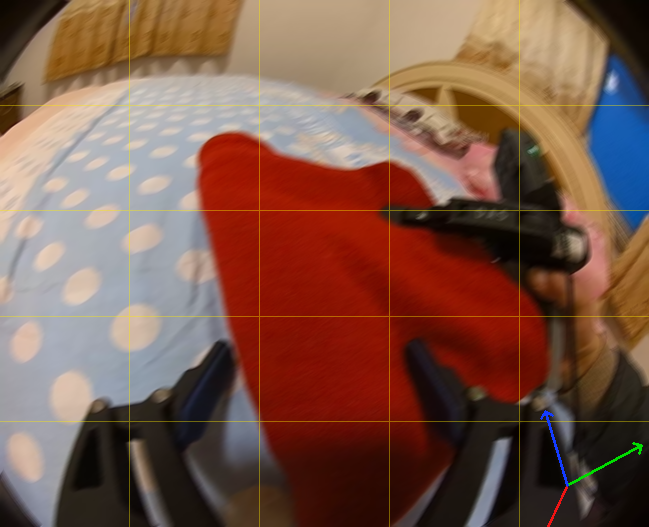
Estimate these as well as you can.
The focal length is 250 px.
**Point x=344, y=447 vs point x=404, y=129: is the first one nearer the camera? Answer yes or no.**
yes

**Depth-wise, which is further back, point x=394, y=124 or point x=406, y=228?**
point x=394, y=124

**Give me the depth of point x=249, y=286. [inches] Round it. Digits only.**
4

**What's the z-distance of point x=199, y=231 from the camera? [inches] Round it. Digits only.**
7

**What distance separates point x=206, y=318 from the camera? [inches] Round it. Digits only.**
5

